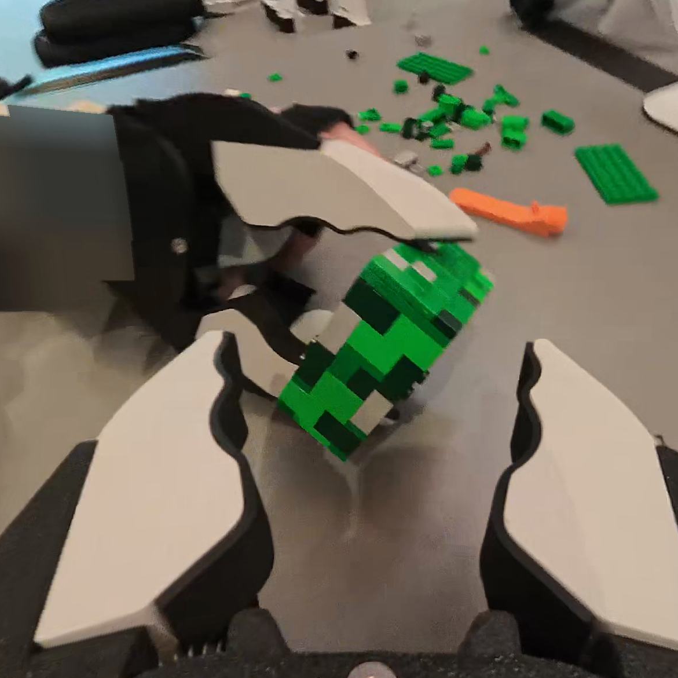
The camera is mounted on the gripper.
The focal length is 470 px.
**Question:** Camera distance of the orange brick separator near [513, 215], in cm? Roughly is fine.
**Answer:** 28 centimeters

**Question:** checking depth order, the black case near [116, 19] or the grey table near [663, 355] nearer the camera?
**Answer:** the grey table

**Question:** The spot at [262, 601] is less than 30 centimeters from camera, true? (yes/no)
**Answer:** yes

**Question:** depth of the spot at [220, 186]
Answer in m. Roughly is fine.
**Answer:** 0.18 meters

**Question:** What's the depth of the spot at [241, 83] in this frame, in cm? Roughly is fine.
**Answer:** 45 centimeters

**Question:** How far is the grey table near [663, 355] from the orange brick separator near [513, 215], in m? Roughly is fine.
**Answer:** 0.12 meters

